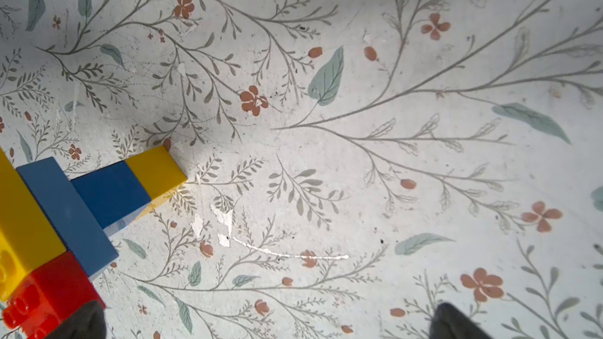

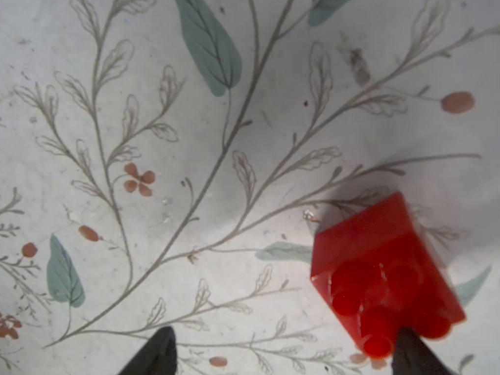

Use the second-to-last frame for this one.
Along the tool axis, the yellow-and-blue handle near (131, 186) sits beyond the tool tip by 11 cm.
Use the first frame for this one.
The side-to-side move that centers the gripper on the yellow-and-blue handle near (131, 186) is 9 cm left.
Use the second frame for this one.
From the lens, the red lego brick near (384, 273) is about 9 cm away.
